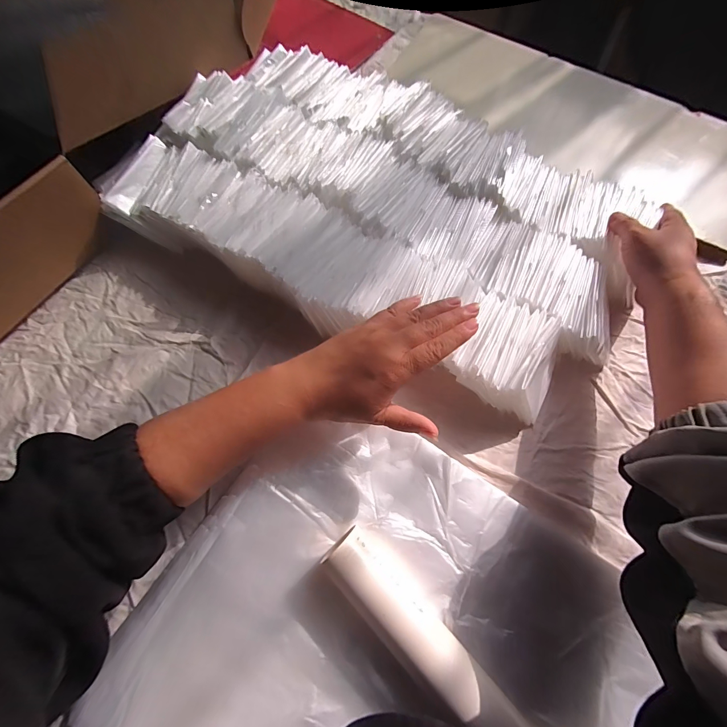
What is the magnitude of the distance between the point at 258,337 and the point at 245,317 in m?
0.026

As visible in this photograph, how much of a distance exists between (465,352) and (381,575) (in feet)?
0.635

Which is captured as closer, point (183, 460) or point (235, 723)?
point (183, 460)

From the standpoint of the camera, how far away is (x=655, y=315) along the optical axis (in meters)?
0.301

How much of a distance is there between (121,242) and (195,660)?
1.309 ft

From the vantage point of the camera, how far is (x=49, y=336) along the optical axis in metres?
0.344

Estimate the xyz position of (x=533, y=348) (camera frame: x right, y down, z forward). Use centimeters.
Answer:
(15.0, -1.3, 30.2)

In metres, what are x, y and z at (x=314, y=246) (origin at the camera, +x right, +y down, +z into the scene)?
(-0.046, -0.110, 0.322)

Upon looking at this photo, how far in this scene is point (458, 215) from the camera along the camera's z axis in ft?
1.163

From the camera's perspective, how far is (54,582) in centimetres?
17.8

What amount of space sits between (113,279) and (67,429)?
161 mm

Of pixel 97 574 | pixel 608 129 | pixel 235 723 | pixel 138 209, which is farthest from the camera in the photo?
pixel 608 129

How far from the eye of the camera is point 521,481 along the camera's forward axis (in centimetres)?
31.5

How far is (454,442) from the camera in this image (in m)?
0.330

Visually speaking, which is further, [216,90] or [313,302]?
[216,90]

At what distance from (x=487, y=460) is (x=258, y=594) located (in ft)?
0.750

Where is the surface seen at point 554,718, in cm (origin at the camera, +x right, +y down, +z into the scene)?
(14.4, 26.8, 25.8)

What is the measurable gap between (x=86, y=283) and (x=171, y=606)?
32.6cm

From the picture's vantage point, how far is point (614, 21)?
983mm

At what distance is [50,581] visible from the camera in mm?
176

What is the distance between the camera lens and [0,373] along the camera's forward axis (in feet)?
1.077

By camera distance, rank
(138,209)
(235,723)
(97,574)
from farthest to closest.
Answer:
(138,209), (235,723), (97,574)
